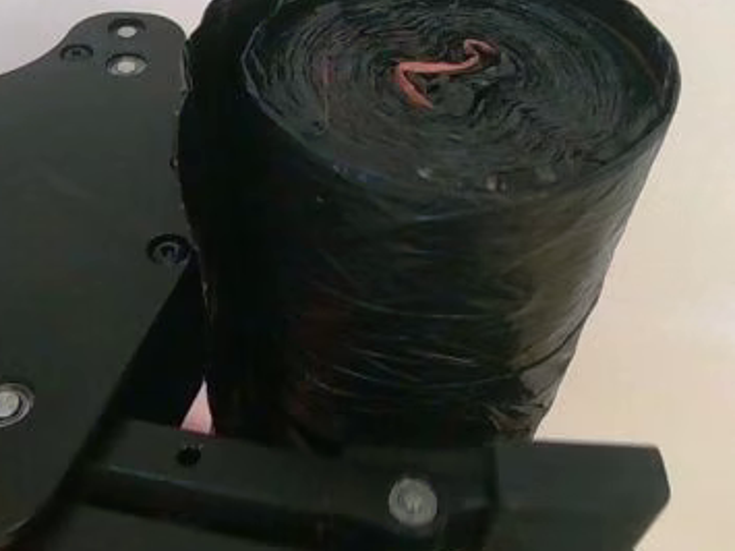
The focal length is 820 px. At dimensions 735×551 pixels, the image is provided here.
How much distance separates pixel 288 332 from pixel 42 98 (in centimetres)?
5.0

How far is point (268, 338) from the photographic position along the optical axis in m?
0.10

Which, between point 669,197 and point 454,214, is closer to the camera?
point 454,214

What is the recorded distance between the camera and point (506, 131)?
0.09 meters

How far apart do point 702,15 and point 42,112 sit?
0.17 meters

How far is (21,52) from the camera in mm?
288

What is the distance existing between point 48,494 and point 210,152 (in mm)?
42

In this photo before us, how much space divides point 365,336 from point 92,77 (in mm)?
58

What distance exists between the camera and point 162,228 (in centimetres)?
10.2

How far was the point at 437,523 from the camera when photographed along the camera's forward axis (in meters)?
0.09

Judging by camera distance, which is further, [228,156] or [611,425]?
[611,425]

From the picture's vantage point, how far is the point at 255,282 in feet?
0.33

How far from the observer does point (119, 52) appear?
0.400 ft

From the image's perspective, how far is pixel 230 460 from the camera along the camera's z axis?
89mm

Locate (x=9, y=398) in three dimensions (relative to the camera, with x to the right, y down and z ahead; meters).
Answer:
(-0.035, 0.012, 0.078)

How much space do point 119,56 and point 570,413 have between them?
0.21 metres

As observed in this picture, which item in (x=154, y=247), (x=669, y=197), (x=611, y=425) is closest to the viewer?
(x=154, y=247)

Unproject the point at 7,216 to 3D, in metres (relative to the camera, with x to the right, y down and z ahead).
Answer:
(-0.043, -0.007, 0.095)

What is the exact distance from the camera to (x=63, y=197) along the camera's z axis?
9.9 cm

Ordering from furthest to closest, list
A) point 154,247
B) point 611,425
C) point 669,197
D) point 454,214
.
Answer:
point 611,425, point 669,197, point 154,247, point 454,214

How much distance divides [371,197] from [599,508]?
0.136 ft

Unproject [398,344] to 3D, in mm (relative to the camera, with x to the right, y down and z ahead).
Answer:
(4, 8, 96)

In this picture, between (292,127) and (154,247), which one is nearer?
(292,127)
